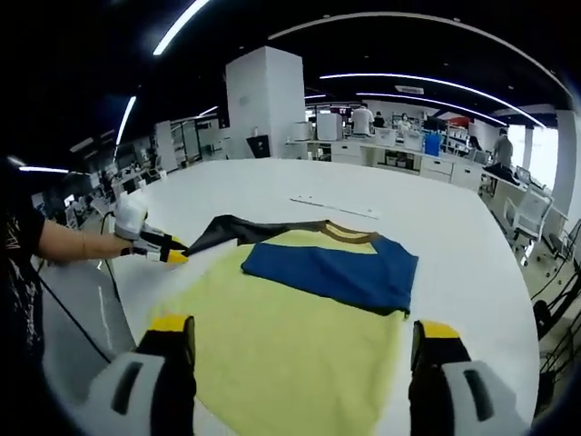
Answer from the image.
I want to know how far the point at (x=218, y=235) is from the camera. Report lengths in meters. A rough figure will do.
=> It's roughly 0.44 meters from the lens.
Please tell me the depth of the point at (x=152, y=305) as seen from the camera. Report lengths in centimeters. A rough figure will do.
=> It's roughly 26 centimeters from the lens.
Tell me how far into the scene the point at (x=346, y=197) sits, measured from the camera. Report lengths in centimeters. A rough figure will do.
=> Estimated at 61 centimeters.
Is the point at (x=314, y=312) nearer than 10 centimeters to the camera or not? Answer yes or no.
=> No
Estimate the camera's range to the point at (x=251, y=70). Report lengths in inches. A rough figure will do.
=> 91 inches or so.
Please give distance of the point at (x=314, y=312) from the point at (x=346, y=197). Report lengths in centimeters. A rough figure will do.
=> Estimated: 44 centimeters.
